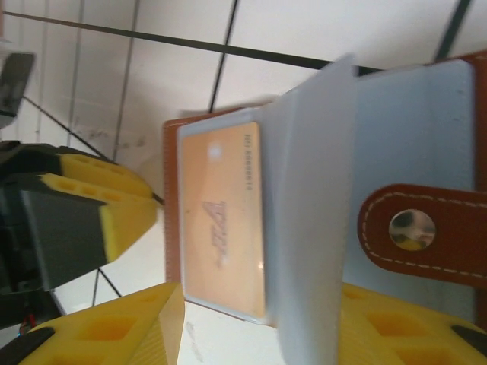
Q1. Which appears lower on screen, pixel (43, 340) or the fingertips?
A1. pixel (43, 340)

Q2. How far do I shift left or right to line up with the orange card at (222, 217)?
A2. left 1.2 centimeters

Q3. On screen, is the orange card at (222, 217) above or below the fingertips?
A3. above

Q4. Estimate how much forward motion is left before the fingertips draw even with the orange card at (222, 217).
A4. 5.3 centimeters

